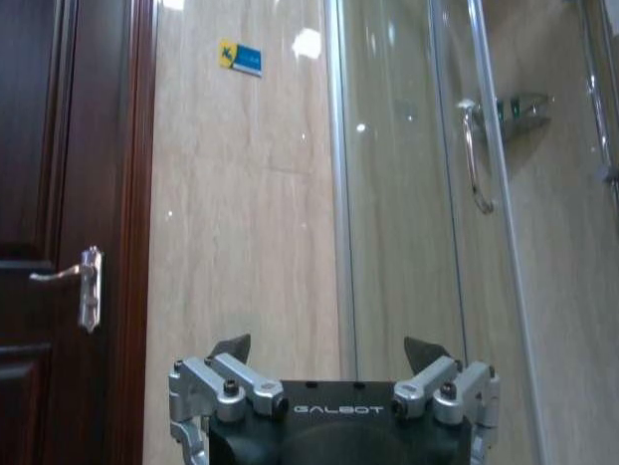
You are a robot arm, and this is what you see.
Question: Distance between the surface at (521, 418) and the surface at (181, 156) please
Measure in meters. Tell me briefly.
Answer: The surface at (521, 418) and the surface at (181, 156) are 0.790 meters apart.

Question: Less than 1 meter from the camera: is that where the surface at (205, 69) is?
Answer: yes

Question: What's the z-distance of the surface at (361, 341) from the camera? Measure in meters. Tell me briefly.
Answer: In camera coordinates, the surface at (361, 341) has a depth of 0.836 meters.

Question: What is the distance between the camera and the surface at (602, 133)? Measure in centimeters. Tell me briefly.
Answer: The surface at (602, 133) sits 103.8 centimeters from the camera.

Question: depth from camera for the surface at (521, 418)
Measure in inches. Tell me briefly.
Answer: The surface at (521, 418) sits 19.7 inches from the camera.

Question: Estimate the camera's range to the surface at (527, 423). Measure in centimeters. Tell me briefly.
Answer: Along the camera's viewing axis, the surface at (527, 423) is 49.3 centimeters out.

